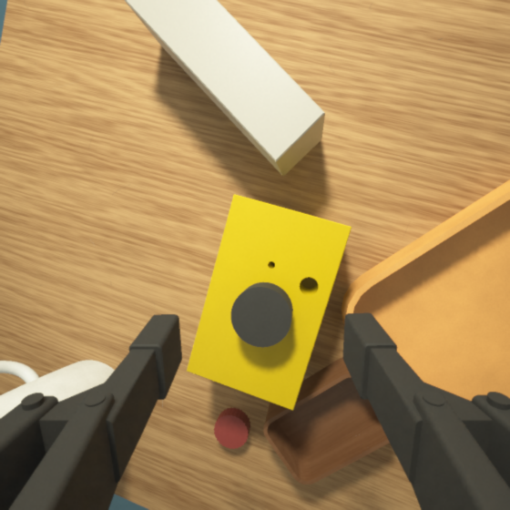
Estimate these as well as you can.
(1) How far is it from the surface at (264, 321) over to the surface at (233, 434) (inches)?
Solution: 6 inches.
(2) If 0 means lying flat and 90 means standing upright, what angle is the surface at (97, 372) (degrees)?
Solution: 84°.
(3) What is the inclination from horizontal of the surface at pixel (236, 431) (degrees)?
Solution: 0°.
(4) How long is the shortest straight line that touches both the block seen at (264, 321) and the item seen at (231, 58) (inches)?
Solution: 1 inch.
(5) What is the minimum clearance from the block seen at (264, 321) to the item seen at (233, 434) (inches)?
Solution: 2 inches.
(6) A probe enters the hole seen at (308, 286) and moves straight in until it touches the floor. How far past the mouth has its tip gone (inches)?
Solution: 1 inch.
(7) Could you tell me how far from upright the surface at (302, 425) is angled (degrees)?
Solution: 90°.
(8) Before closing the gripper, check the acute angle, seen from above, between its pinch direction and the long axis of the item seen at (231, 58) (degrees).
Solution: 48°.
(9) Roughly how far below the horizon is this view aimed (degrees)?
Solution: 79°.
